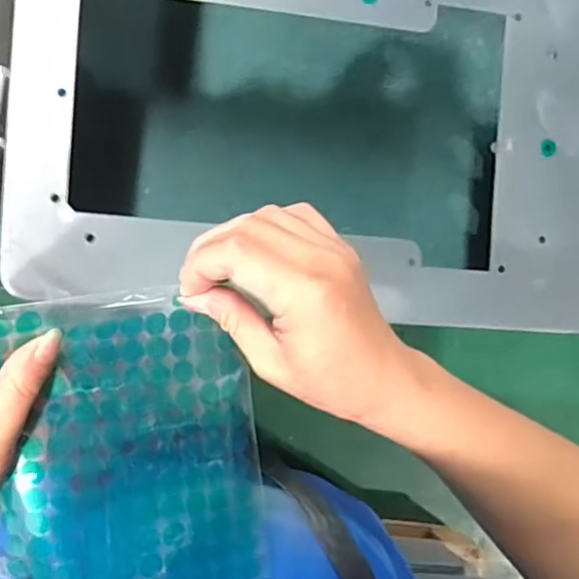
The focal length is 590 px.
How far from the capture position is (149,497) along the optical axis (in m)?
0.275

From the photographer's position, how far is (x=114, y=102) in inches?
17.34

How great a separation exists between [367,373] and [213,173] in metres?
0.273

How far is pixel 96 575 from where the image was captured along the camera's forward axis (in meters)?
0.265

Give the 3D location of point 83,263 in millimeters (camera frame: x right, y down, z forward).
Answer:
(-118, -14, 318)

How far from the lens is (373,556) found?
41.7 centimetres

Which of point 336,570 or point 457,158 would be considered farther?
point 457,158

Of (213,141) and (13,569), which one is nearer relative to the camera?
(13,569)

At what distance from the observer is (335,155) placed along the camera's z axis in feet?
1.694

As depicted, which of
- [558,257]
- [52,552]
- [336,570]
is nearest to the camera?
[52,552]

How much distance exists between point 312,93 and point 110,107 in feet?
0.568

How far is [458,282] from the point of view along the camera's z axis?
1.345ft

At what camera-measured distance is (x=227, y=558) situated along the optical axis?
301mm

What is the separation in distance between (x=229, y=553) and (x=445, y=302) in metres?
0.206

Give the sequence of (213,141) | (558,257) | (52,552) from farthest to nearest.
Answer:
(213,141)
(558,257)
(52,552)

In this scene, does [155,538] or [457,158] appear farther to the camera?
[457,158]

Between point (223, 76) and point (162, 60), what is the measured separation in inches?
2.11

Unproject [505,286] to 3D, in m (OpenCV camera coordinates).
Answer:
(0.131, -0.001, 0.420)

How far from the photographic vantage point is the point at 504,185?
418 millimetres

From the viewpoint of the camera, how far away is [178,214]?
473 mm

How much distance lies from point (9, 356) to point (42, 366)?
0.049ft

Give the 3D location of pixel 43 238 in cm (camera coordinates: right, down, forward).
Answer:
(-13.9, -2.8, 30.9)
